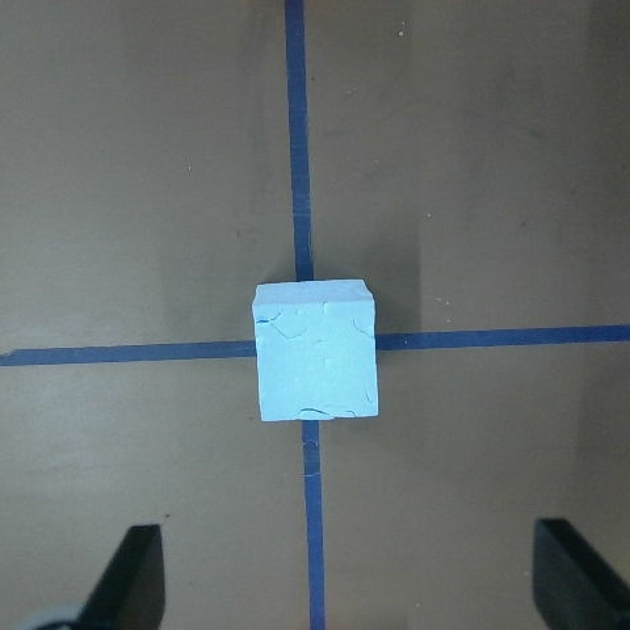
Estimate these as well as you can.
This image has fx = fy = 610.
Question: Tell me the along-axis distance from the gripper's tips to the block located at column 315, row 327. Use a full sentence.
Answer: Moving straight along its axis, the tool tip reaches the level of the block located at column 315, row 327 after 5.5in.

Question: Looking through the gripper camera, what's the vertical distance between the gripper's aim line and the block located at column 315, row 327? Use a full sentence.
Answer: To bring the jaws onto the block located at column 315, row 327 vertically in the wrist view, the gripper should travel 1.4in up.

